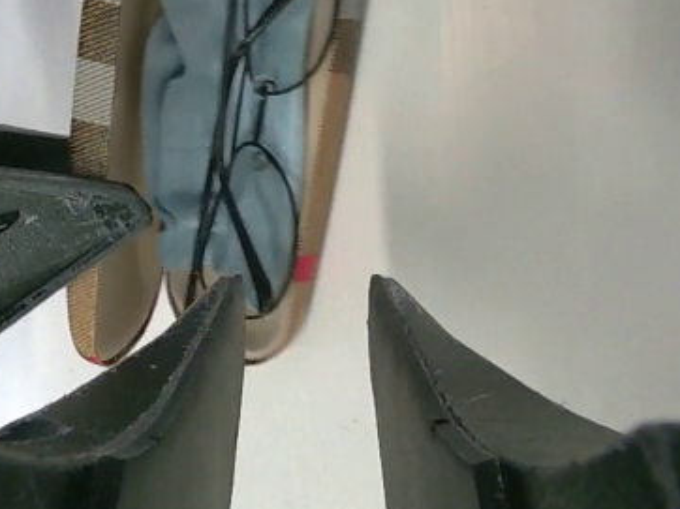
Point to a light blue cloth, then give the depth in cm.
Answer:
[181,57], 21.8 cm

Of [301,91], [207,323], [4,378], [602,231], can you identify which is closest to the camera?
[207,323]

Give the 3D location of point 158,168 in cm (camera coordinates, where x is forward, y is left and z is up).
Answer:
(22.7, 5.7, 2.7)

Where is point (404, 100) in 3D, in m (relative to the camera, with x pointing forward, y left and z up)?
(0.209, -0.018, 0.044)

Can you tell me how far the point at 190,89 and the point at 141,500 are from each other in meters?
0.174

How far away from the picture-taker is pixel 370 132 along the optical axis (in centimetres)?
21.9

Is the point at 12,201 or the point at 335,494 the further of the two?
the point at 335,494

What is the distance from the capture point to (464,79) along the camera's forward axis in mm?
195

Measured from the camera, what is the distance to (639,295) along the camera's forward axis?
0.557 feet

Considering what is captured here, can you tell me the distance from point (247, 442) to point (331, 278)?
80 millimetres

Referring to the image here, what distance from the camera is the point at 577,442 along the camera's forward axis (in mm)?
71

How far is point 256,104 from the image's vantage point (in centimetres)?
21.6

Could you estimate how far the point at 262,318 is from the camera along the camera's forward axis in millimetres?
238

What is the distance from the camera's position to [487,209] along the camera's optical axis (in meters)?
0.194

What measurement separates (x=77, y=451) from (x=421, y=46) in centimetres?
16.2

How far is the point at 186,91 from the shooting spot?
8.63 inches

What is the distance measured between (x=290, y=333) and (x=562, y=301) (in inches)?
3.63

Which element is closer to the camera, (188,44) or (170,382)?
(170,382)
